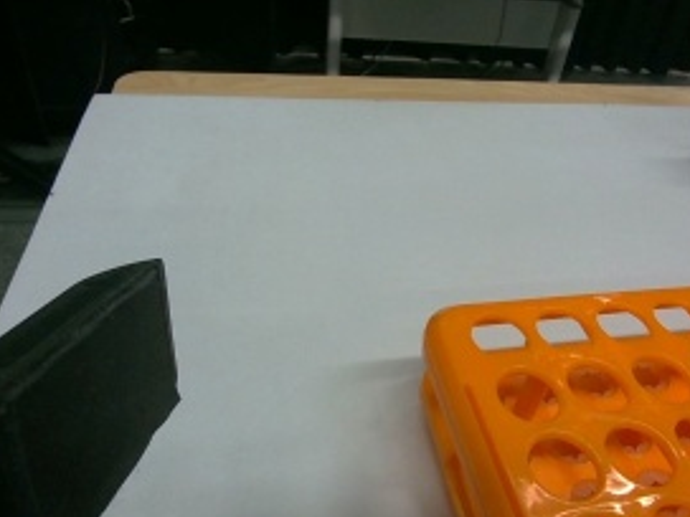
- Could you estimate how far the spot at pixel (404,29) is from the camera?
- It's 1.743 meters away.
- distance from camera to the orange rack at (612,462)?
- I'd estimate 0.138 meters.
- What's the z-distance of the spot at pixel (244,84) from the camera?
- The camera is 0.479 meters from the spot at pixel (244,84).
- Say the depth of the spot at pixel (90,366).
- Roughly 0.070 meters from the viewpoint.
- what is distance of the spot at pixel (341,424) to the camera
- Roughly 0.201 meters.
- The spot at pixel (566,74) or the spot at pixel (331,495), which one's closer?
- Looks like the spot at pixel (331,495).
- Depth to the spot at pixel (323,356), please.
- I'd estimate 0.225 meters.
